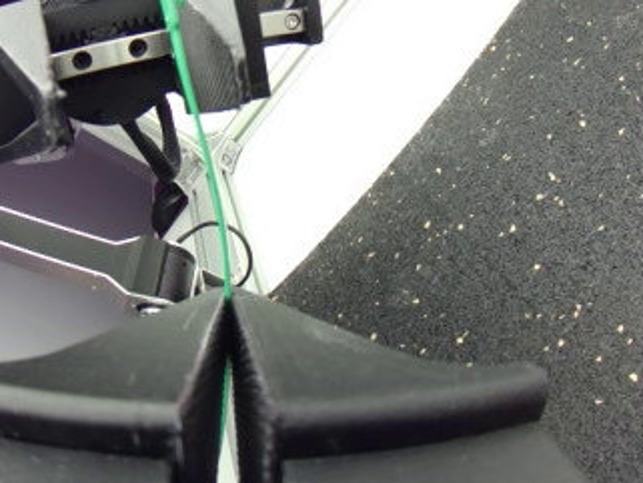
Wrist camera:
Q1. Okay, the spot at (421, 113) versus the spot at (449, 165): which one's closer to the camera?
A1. spot at (449, 165)

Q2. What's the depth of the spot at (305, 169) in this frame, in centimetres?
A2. 60.3

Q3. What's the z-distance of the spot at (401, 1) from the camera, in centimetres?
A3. 58.9

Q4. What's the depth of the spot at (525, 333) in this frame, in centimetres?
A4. 28.9

